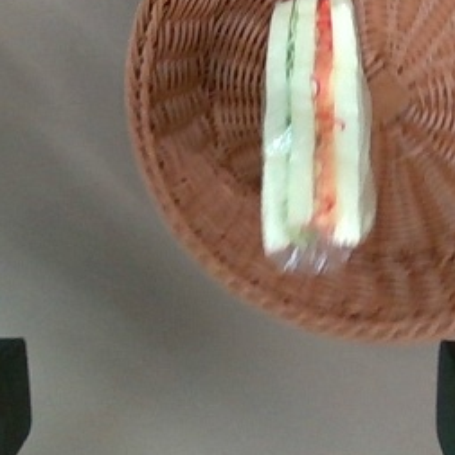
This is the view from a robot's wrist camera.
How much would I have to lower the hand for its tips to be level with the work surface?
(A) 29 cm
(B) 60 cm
A

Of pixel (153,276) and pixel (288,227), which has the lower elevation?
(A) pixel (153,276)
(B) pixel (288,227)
A

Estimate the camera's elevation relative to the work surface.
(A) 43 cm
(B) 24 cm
A

